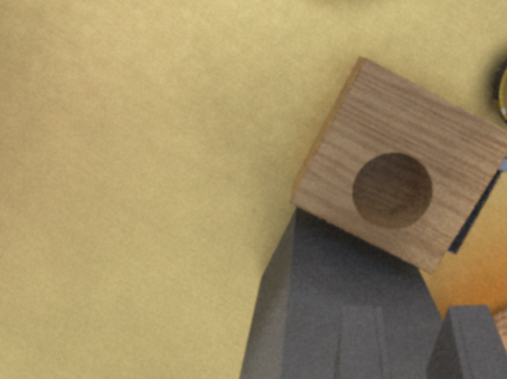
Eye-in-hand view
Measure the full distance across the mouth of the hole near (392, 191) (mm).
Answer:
34mm
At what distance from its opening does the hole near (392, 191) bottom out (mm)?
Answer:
36mm
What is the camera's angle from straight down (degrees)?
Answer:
13°
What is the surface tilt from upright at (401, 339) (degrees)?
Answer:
0°
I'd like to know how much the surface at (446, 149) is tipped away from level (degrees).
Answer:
0°
